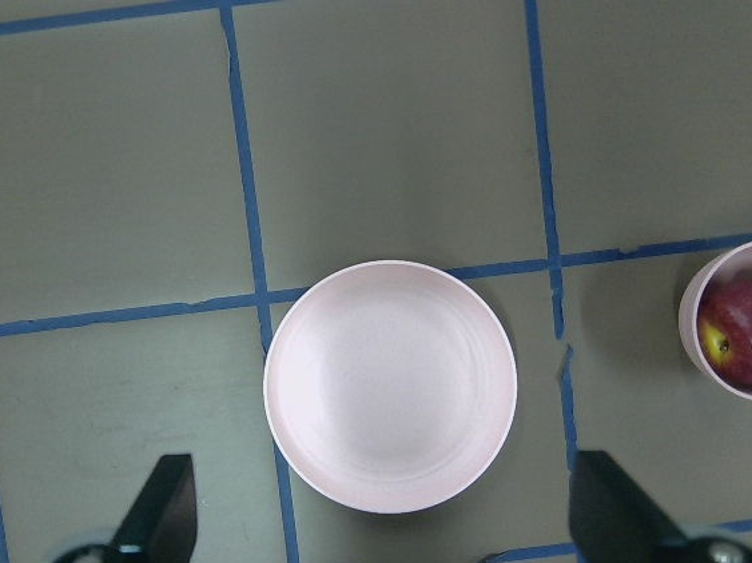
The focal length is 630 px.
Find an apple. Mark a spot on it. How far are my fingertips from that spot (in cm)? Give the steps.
Where the fingertips would meet: at (381, 469), depth ≈ 15.9 cm
Apple: at (724, 314), depth ≈ 45.7 cm
Ahead = object depth - fingertip depth = 45.7 - 15.9 = 29.8 cm
Right of the fingertips ≈ 27.3 cm
Down from the fingertips ≈ -4.1 cm
Total distance = sqrt(ahead^2 + right^2 + down^2) = sqrt(29.8^2 + 27.3^2 + (-4.1)^2) = 40.6 cm
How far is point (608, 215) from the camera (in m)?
0.508
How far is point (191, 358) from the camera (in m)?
0.511
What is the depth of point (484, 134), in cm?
50.3
